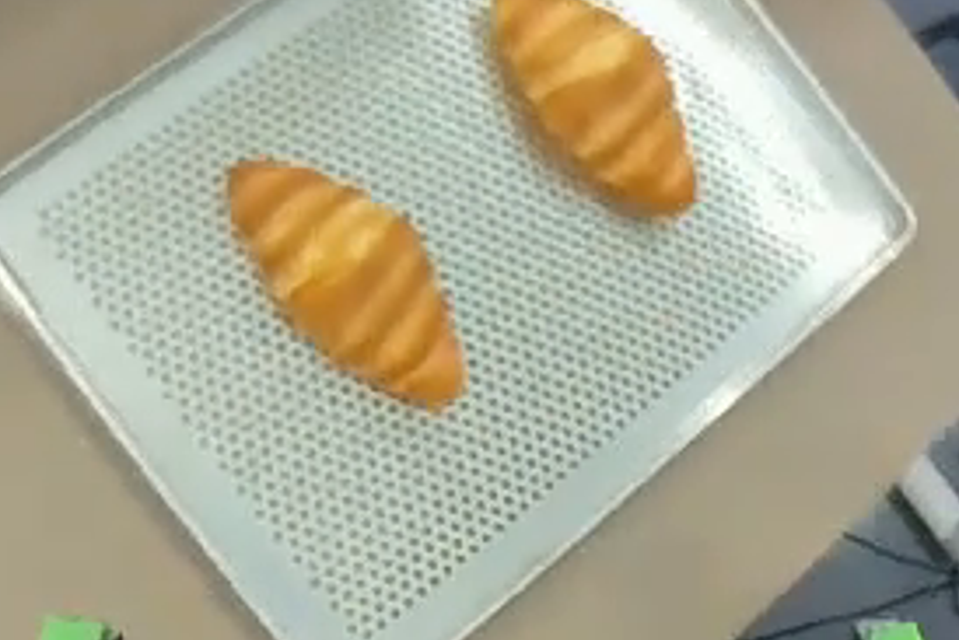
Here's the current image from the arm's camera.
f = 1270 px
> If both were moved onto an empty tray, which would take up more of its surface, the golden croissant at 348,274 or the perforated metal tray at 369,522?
the perforated metal tray
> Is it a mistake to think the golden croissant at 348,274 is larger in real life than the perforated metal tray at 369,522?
yes
